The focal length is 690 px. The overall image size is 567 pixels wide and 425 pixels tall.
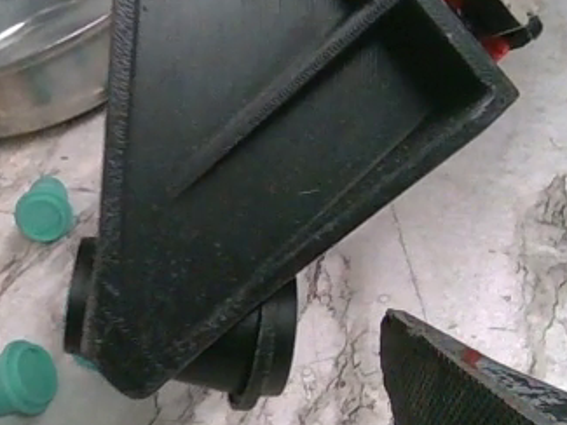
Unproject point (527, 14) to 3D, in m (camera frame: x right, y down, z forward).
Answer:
(0.036, -0.030, 0.109)

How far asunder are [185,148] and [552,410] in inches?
2.55

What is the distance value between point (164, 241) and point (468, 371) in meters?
0.052

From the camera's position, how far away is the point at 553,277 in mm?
325

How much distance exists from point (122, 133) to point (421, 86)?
48 millimetres

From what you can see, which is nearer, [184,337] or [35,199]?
[184,337]

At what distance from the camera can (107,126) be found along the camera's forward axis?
10.8 cm

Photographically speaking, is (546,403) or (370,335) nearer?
(546,403)

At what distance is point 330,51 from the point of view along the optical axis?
0.108 m

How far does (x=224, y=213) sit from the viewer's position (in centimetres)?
11.2

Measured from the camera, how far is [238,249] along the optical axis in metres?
0.113

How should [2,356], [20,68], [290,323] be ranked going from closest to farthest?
[290,323] → [2,356] → [20,68]

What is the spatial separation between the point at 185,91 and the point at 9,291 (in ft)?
1.096

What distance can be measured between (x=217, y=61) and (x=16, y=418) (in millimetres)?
277

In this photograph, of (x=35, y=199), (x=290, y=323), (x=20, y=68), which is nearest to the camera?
(x=290, y=323)

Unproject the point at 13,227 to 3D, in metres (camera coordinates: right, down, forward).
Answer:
(-0.186, 0.010, 0.450)

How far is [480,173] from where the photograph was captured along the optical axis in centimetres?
39.0

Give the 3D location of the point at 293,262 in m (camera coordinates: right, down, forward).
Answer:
(0.001, 0.008, 0.114)

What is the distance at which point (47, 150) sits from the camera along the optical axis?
1.709 ft

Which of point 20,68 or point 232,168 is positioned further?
point 20,68

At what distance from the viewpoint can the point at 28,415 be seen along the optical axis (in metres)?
0.323

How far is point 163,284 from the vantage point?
0.112 m

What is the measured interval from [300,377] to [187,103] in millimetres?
221
